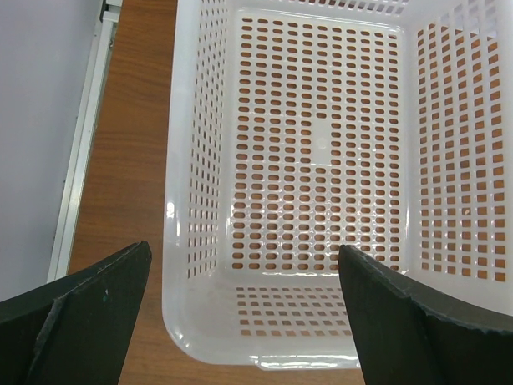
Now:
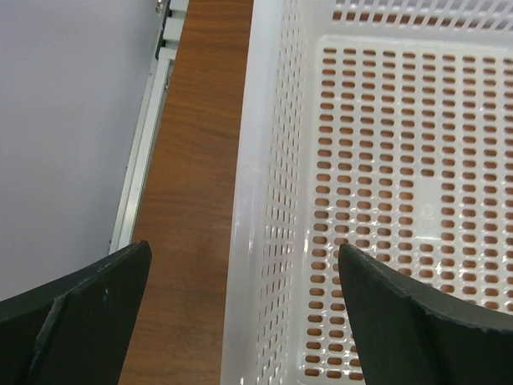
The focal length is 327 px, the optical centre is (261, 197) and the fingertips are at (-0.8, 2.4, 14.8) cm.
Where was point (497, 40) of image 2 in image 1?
[369, 18]
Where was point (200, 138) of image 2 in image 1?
[142, 87]
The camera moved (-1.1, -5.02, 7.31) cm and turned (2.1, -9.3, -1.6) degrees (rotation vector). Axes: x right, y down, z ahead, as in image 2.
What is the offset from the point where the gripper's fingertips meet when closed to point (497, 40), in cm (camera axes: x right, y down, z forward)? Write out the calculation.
Same point in image 1: (369, 18)
Lens distortion: small
Without the rotation = (369, 18) rotated by (-2.1, 9.3, 1.6) degrees = (434, 25)
Shift in x = 434 - 497 = -63 px
Pixels from centre = 434 - 261 = 173 px
Depth = (focal length * move right - pixels from centre * move ahead) / shift = (327 * (-1.1) - 173 * 7.31) / (-63) = (-359.7 - 1264.63) / (-63) = -1624.33 / (-63) = 25.8 cm
Right of the camera ~ 19.0 cm
Down from the camera ~ -12.5 cm
From the fingertips = (right, down, depth) - fingertips = (19.0, -12.5, 25.8) - (-0.8, 2.4, 14.8) = (19.8, -14.9, 11.0) cm
Between the fingers? no
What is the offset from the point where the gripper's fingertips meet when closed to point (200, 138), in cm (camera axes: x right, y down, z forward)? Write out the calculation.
Same point in image 1: (142, 87)
Lens distortion: small
Without the rotation = (142, 87) rotated by (-2.1, 9.3, 1.6) degrees = (203, 102)
Shift in y = 102 - 138 = -36 px
Pixels from centre = 102 - 197 = -95 px
Depth = (focal length * move down - pixels from centre * move ahead) / shift = (327 * (-5.02) - (-95) * 7.31) / (-36) = (-1641.54 - (-694.45)) / (-36) = -947.09 / (-36) = 26.3 cm
Right of the camera = (x - centre x) * depth / focal length = (200 - 261) * 26.3 / 327 = -4.9 cm
Down from the camera = (y - centre y) * depth / focal length = (138 - 197) * 26.3 / 327 = -4.7 cm
From the fingertips = (right, down, depth) - fingertips = (-4.9, -4.7, 26.3) - (-0.8, 2.4, 14.8) = (-4.1, -7.1, 11.5) cm
Between the fingers? no
